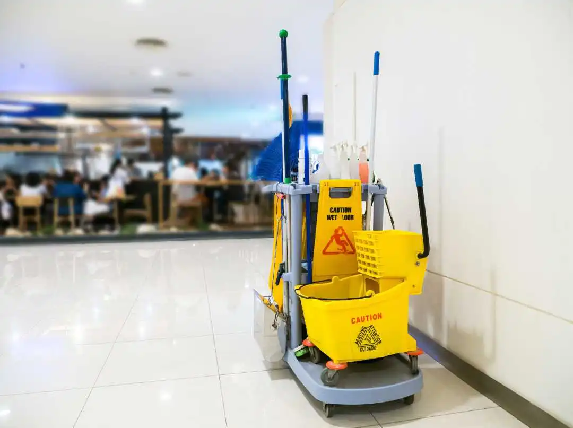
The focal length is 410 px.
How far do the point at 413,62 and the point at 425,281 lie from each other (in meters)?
1.24

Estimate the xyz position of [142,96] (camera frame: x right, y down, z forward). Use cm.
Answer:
(-292, -239, 836)

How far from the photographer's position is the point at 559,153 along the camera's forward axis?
1.40m

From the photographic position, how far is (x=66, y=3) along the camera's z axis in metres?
4.34

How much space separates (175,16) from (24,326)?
3.55m

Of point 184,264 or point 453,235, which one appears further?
point 184,264

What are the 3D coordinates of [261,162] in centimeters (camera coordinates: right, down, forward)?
(-14, -29, 231)

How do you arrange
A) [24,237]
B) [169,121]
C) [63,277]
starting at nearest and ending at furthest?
[63,277] < [24,237] < [169,121]

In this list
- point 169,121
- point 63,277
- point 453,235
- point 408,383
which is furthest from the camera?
point 169,121

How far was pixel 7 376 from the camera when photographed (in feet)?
6.61

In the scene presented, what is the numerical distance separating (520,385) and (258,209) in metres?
7.19

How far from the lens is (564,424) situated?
1406 millimetres

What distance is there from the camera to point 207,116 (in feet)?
29.7

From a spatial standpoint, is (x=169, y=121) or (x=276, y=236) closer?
(x=276, y=236)

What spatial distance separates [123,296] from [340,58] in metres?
2.75

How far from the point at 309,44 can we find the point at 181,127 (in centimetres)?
417

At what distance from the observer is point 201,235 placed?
314 inches

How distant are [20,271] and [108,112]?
16.2ft

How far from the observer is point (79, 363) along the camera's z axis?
2158 millimetres

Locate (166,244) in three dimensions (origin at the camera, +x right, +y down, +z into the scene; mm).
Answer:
(-2075, 531, 7113)

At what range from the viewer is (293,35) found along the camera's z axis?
17.2ft

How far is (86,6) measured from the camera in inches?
173

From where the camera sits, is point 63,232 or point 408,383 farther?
point 63,232
